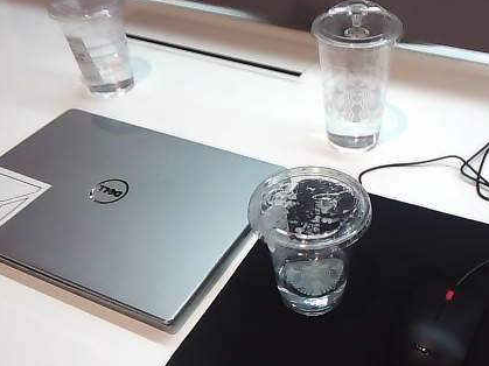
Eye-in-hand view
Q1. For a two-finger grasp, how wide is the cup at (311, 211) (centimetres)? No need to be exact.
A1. I'd put it at 8 centimeters.

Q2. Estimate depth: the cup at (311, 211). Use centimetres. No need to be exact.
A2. About 41 centimeters.

